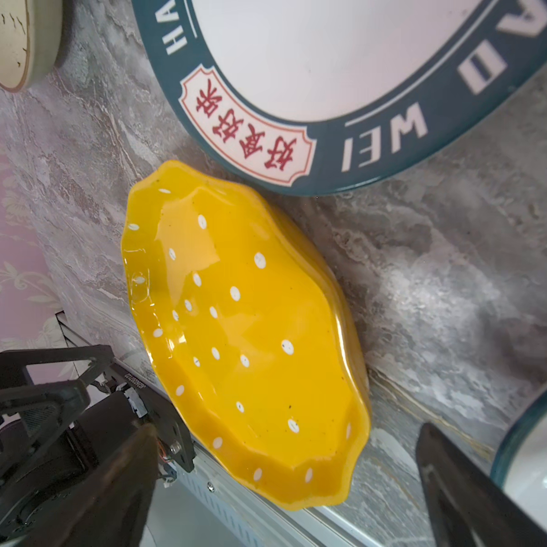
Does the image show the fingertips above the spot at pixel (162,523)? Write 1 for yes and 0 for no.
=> 1
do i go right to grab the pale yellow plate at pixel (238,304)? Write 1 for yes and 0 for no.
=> 0
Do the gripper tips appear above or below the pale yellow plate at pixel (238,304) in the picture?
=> below
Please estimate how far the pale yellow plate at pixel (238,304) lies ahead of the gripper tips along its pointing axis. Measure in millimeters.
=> about 86 millimetres
